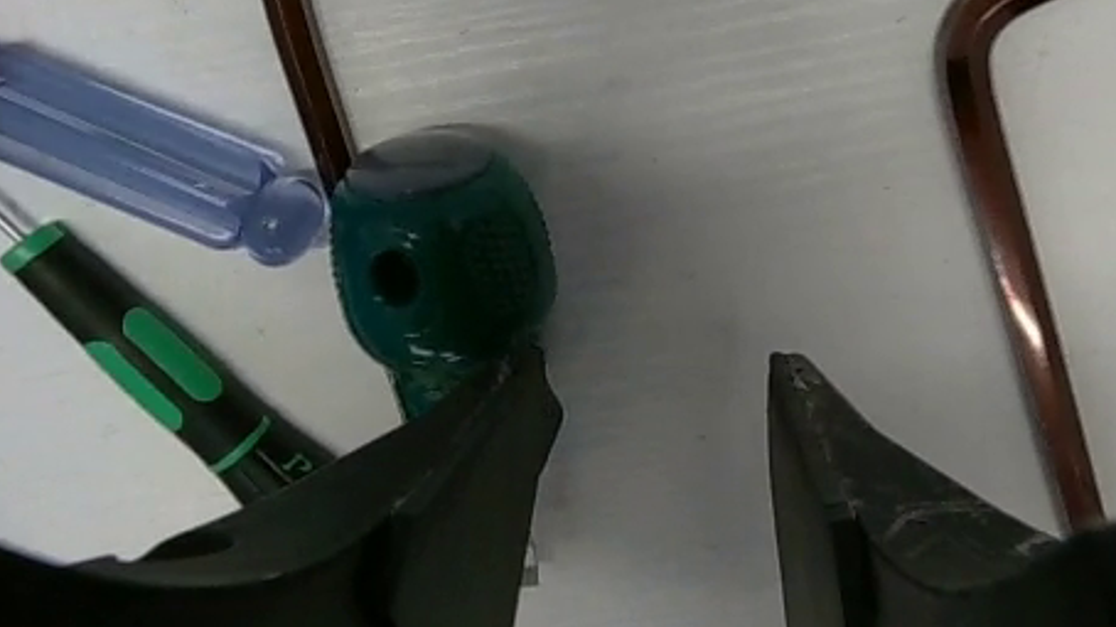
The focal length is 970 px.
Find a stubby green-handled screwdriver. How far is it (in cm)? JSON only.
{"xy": [254, 451], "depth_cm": 17.8}
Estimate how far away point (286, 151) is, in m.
0.162
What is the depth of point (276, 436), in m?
0.181
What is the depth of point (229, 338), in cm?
17.6
